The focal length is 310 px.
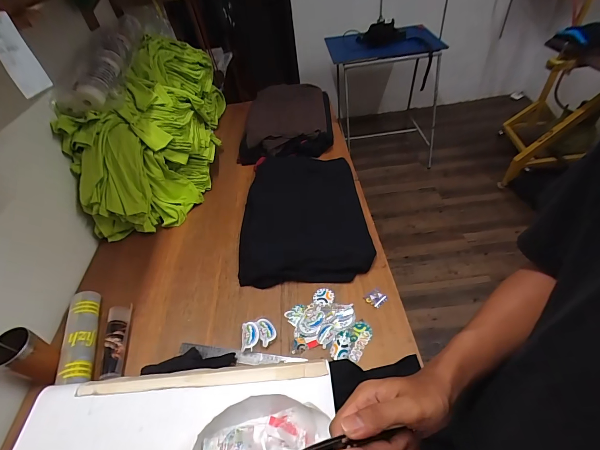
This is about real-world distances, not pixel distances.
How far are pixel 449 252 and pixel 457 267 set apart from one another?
11.7cm

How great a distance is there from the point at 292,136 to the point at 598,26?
5.917 ft

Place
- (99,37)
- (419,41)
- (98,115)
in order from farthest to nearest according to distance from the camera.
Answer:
1. (419,41)
2. (99,37)
3. (98,115)

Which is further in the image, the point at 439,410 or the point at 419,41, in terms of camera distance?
the point at 419,41

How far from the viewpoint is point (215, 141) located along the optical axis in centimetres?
125.6

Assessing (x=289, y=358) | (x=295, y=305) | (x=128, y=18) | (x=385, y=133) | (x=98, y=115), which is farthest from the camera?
(x=385, y=133)

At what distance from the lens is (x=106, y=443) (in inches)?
18.45

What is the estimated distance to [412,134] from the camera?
2653 mm

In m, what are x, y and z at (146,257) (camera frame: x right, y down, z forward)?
(-0.469, 0.101, 0.946)

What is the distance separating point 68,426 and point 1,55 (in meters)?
0.56

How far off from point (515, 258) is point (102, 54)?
86.56 inches

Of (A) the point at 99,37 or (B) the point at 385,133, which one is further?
(B) the point at 385,133

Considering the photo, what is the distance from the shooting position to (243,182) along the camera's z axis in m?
1.17

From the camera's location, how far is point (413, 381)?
30.3cm

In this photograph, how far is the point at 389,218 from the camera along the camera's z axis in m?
2.08

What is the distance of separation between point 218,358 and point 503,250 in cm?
177.8

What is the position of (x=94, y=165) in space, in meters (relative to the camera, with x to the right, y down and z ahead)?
(-0.610, -0.176, 0.914)

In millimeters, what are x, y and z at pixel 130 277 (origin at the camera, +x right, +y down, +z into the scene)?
(-484, 149, 882)

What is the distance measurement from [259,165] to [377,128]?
5.712 feet

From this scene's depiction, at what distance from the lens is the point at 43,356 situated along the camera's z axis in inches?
26.51

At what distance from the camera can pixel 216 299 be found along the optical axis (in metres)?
0.82

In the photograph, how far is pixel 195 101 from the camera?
110.8 centimetres
